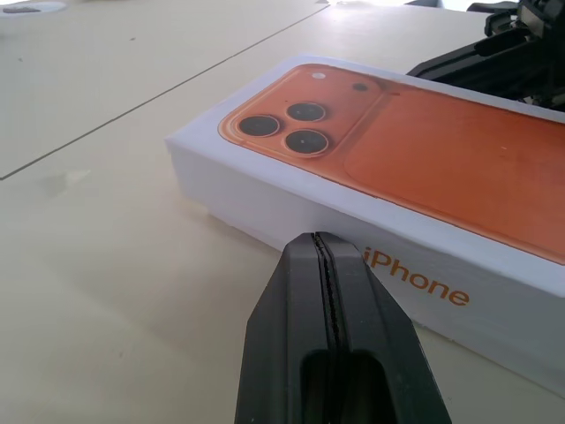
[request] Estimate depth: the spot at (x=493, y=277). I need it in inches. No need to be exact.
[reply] 3 inches.
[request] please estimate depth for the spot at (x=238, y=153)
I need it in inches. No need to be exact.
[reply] 4 inches.
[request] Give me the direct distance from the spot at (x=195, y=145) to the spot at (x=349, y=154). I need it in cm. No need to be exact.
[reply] 5 centimetres.
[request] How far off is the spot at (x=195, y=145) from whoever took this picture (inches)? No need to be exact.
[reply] 4 inches.
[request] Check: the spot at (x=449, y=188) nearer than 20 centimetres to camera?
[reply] Yes.
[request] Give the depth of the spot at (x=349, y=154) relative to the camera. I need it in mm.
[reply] 113 millimetres.
